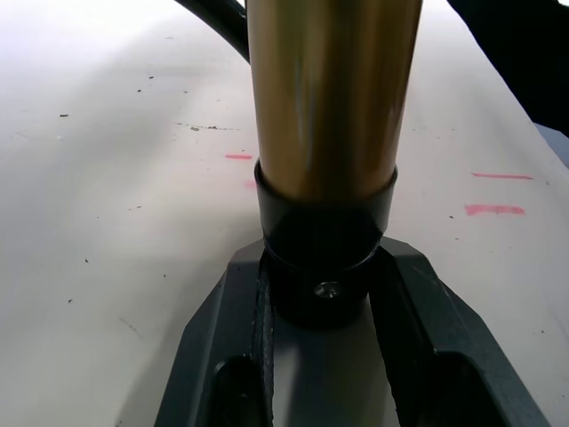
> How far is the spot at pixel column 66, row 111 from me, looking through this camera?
165 mm or so.
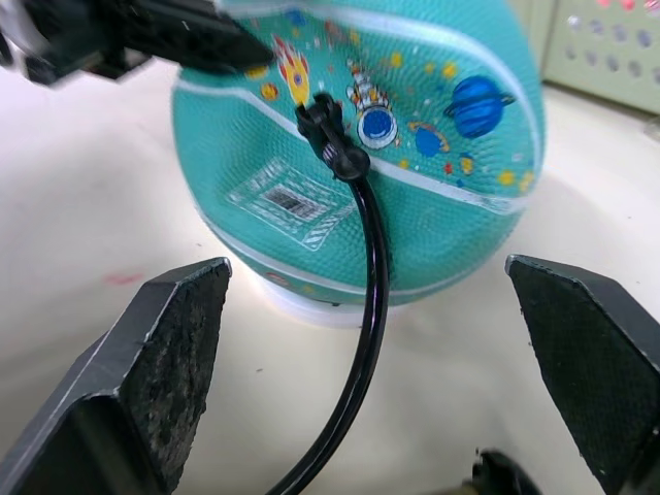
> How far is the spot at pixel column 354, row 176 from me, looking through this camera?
151 mm or so.
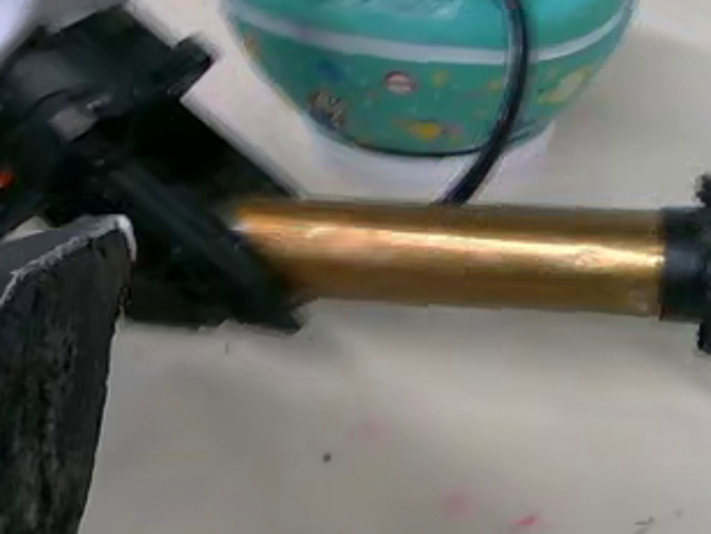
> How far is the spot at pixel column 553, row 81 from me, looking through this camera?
327 mm or so.
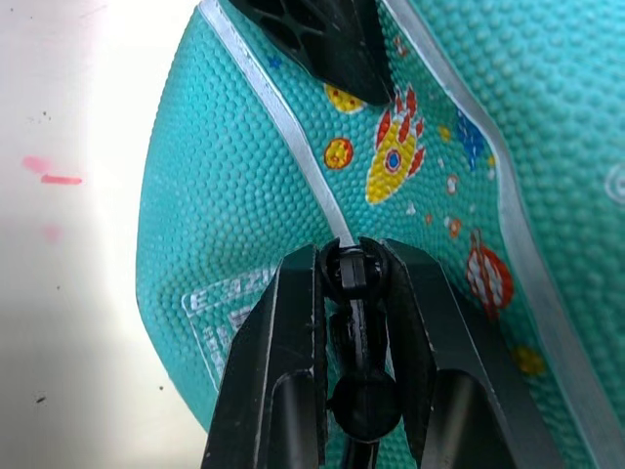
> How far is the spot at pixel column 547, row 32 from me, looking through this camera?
61 mm or so.
